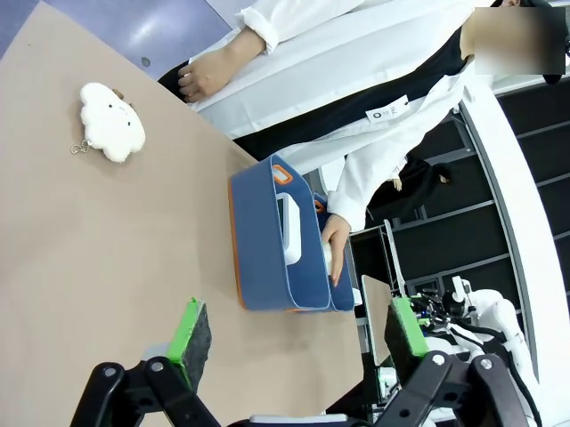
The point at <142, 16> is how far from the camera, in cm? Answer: Depth: 166.9 cm.
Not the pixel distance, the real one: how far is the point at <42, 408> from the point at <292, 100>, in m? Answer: Somewhere around 0.626 m.
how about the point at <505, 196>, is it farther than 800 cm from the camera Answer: No.
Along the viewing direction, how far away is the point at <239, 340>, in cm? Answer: The depth is 47.8 cm.
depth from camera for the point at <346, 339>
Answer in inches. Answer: It's roughly 38.7 in from the lens.
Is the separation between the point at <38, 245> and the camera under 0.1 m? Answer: No.
